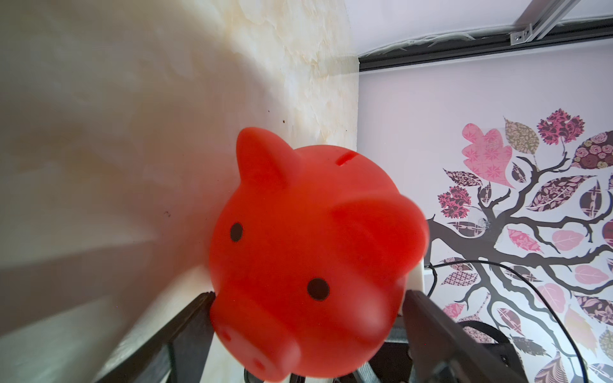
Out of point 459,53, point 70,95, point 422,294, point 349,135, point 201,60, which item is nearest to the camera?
point 70,95

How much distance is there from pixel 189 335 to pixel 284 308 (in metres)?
0.04

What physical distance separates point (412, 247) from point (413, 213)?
11 millimetres

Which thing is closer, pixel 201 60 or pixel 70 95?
pixel 70 95

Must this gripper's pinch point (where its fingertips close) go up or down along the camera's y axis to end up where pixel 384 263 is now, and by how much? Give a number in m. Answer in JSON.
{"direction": "up", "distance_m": 0.024}

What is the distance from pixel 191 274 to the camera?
110 millimetres

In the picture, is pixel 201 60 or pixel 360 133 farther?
pixel 360 133

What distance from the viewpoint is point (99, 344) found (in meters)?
0.07

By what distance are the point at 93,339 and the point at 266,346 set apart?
0.06m

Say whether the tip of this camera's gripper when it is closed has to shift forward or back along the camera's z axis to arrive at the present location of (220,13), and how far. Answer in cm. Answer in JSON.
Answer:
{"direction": "forward", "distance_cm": 2.7}

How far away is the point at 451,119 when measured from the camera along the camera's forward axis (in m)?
0.60

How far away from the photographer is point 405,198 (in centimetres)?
7.5

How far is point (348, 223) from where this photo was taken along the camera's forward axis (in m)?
0.08

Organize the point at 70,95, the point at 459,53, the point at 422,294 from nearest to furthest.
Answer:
the point at 70,95 → the point at 422,294 → the point at 459,53

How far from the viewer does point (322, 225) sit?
7.7 cm

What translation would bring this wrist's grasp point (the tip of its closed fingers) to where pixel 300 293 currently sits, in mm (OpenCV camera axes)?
(-3, -15, -20)

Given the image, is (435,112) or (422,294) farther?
(435,112)

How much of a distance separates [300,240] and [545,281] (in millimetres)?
770

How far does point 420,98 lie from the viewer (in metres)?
0.63

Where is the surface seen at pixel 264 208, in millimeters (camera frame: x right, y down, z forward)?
(-18, 9, 86)

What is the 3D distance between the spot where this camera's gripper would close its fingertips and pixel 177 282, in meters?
0.06

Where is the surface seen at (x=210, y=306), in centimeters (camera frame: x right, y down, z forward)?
(-4.1, 4.8, 8.9)

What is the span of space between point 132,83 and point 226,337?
0.10 meters

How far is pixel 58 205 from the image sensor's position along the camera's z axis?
0.06 meters

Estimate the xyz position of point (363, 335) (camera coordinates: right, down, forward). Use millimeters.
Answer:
(20, 51, 77)

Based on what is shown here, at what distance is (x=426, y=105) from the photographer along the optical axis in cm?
62.8

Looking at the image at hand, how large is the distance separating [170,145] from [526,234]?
0.77 meters
